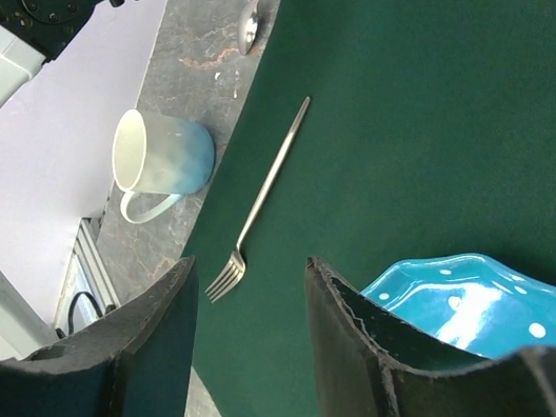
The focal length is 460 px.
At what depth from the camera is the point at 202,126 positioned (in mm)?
524

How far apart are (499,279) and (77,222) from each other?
2.554 feet

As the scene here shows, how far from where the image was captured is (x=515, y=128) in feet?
0.882

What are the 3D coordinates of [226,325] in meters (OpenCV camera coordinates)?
(-0.054, 0.122, 0.470)

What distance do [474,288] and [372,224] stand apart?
0.300 feet

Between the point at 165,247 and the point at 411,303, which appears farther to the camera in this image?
the point at 165,247

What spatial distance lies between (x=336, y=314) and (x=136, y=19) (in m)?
0.714

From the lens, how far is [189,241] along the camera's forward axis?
0.517m

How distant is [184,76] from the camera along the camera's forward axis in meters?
0.574

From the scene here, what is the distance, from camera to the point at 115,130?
780 mm

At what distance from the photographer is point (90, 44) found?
68.0 cm

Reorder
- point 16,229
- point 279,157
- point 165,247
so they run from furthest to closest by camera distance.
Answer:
point 16,229, point 165,247, point 279,157

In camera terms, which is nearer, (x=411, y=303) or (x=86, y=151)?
(x=411, y=303)

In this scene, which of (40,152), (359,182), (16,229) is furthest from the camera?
(16,229)

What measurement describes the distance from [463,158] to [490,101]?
37mm

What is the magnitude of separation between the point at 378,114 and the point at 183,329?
0.890 ft

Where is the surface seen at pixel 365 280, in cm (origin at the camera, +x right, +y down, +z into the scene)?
(6.6, 5.4, 34.6)

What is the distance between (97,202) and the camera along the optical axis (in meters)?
0.846

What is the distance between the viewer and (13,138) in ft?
2.290

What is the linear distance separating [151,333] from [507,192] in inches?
9.80

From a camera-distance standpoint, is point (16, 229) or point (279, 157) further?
point (16, 229)

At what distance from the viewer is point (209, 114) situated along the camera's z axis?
1.734ft

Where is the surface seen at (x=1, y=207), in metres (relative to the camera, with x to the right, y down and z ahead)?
(-0.473, -0.001, 0.752)
